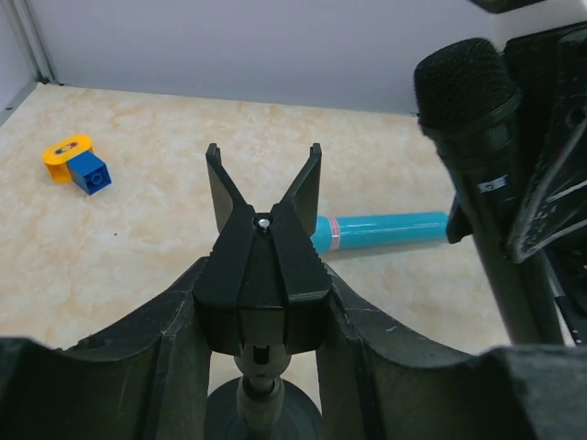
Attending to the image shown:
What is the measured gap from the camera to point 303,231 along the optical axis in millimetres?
125

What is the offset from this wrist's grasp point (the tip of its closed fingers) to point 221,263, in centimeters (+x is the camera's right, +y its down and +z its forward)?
(-0.9, -0.7, -3.6)

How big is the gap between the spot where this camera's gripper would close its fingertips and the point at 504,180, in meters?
0.152

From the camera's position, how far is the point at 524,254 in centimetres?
23.1

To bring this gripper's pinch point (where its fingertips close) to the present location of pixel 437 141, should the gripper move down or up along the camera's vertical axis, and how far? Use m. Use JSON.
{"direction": "up", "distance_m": 0.062}

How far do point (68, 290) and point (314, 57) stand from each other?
19.78 inches

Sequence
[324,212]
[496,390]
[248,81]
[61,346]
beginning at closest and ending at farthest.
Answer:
[496,390] → [61,346] → [324,212] → [248,81]

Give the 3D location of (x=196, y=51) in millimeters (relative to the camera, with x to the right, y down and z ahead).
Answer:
(-161, -278, 642)

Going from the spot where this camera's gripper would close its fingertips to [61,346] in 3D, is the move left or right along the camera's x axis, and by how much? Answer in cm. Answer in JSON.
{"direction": "left", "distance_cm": 19.7}

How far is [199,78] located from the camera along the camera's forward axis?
2.223 feet

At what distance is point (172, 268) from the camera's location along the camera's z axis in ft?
1.337

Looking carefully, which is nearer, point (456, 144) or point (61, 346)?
point (456, 144)

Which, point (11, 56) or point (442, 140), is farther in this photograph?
point (11, 56)

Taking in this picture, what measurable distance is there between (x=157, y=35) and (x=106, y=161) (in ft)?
0.828

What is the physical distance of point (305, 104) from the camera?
2.336 feet

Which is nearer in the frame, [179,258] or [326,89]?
[179,258]

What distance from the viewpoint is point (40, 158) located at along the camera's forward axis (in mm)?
496

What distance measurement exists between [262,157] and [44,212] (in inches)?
10.97

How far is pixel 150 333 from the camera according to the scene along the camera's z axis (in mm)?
78

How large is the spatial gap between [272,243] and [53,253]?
0.379m

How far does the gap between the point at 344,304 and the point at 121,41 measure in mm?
684

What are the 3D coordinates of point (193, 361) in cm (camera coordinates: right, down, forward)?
(-2.4, 3.3, 9.1)

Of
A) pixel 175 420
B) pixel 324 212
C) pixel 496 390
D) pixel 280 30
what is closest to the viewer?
pixel 496 390

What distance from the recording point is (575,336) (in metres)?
0.405

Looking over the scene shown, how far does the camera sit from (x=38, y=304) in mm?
363

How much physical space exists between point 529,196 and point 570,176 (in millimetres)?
29

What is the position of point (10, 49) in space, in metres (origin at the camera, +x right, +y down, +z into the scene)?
(-0.448, -0.270, 0.586)
